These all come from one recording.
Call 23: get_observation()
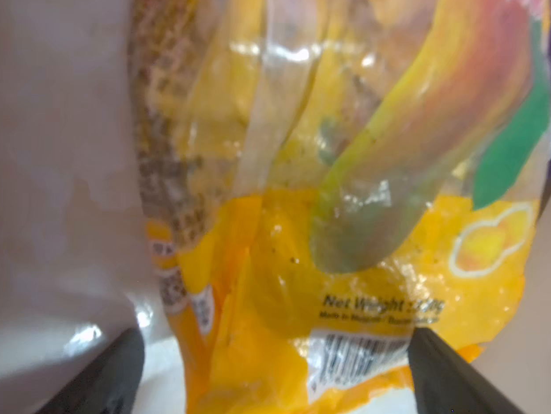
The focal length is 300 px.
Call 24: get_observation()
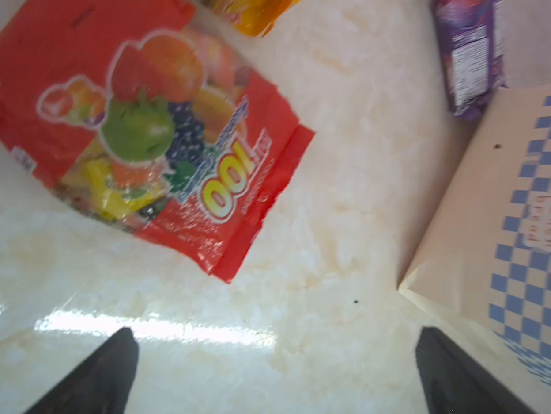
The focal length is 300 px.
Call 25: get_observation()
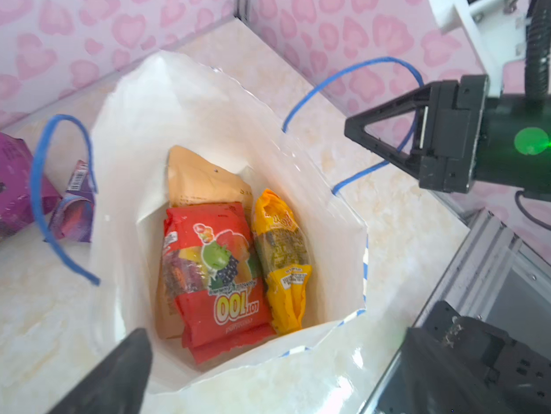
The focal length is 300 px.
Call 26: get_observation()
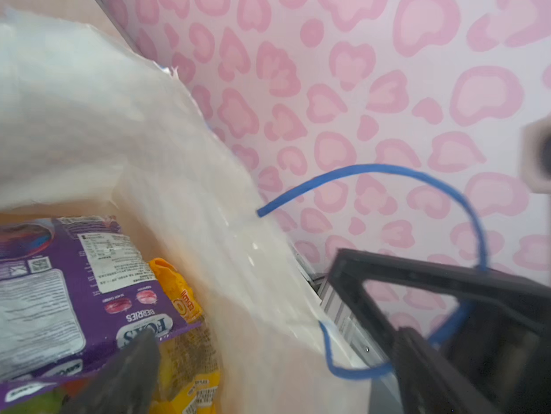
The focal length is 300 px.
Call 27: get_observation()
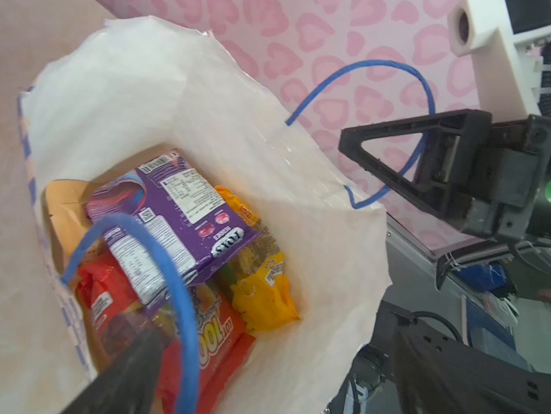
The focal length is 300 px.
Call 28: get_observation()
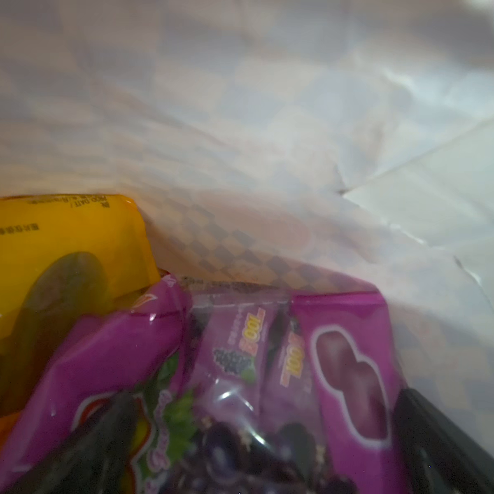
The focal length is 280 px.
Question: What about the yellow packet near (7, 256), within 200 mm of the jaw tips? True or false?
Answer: true

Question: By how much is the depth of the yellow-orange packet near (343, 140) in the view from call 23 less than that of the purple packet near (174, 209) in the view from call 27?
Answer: 251 mm

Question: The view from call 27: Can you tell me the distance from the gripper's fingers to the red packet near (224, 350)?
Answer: 270 mm

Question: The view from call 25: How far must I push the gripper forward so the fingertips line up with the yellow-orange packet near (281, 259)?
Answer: 229 mm

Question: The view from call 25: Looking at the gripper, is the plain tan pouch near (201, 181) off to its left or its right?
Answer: left

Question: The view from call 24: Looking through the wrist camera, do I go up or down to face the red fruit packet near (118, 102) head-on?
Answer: up

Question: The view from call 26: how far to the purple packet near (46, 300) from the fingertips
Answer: 198 mm

